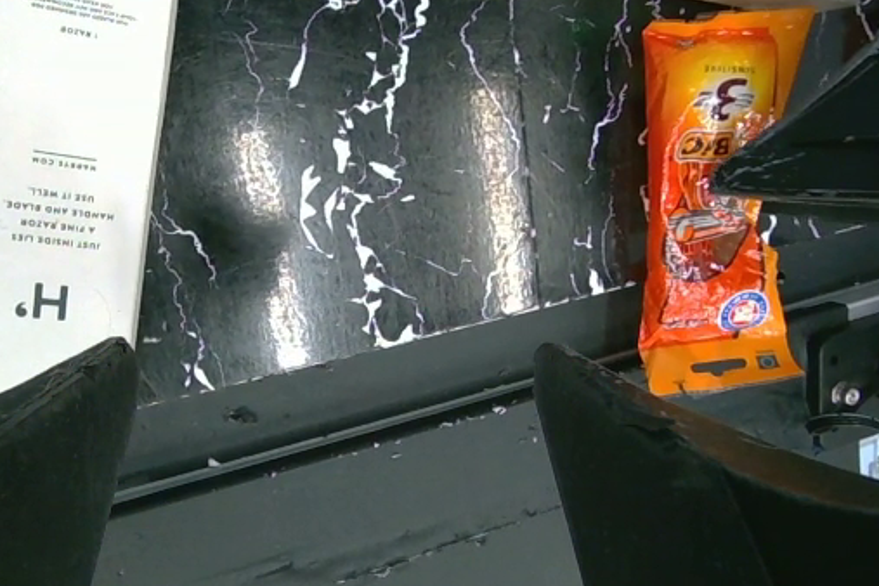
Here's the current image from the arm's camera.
<question>In a list sorted by increasing x-coordinate, would an object exactly at the image centre come before or after the orange pack?</question>
<answer>before</answer>
<question>If someone crossed the orange pack over to the gripper's opposite side, would it move right or left as seen by the camera?</question>
<answer>left</answer>
